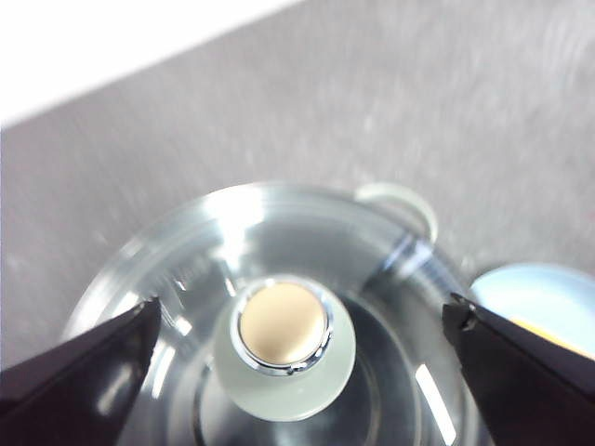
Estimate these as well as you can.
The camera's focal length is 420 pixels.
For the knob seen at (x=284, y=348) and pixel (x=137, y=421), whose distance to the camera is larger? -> pixel (x=137, y=421)
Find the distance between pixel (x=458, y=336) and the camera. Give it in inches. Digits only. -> 4.9
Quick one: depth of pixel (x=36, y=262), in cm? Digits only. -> 42.7
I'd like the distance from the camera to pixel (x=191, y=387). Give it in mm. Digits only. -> 307
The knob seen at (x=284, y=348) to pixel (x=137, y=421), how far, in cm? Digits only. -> 12.9
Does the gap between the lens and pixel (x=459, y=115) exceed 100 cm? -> no
